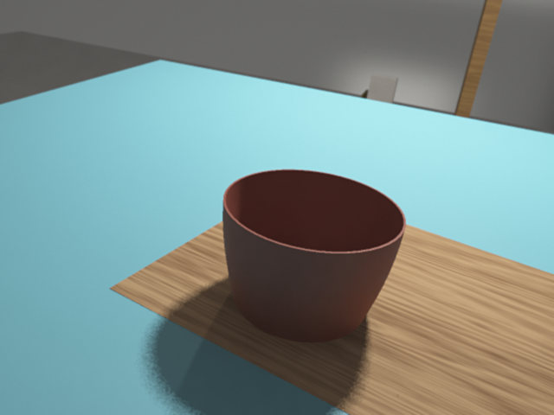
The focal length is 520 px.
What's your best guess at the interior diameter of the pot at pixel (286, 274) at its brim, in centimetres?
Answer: ~14.0 cm.
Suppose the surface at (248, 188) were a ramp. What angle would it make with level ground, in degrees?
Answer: ~87°.
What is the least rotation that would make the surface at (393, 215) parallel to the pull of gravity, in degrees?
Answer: ~2°.
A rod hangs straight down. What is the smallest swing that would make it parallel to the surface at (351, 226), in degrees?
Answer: ~9°.
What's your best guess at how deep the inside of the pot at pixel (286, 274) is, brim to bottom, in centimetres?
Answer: ~8.3 cm.
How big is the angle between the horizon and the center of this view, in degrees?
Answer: ~26°.
